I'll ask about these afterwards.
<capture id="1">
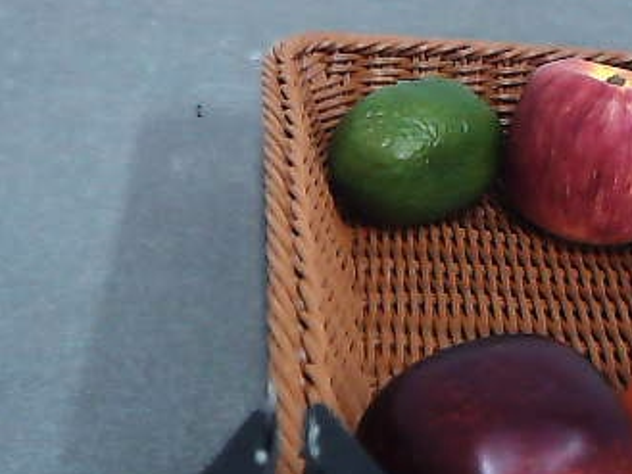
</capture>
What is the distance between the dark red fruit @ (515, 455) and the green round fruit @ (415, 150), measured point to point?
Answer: Best guess: 16.1 cm.
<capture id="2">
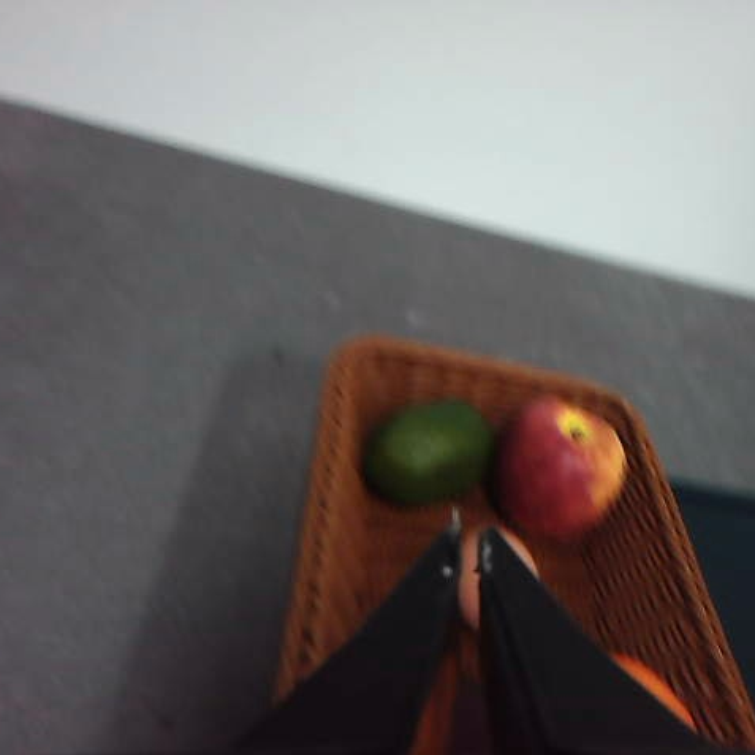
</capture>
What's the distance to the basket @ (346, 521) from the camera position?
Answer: The basket @ (346, 521) sits about 33.8 cm away.
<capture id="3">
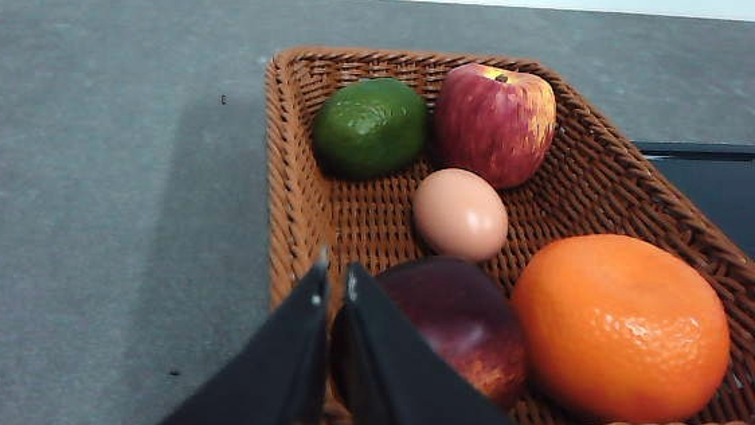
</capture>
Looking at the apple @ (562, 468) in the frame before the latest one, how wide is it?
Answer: Approximately 7.2 cm.
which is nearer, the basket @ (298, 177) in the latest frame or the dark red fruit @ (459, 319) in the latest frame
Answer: The dark red fruit is in front.
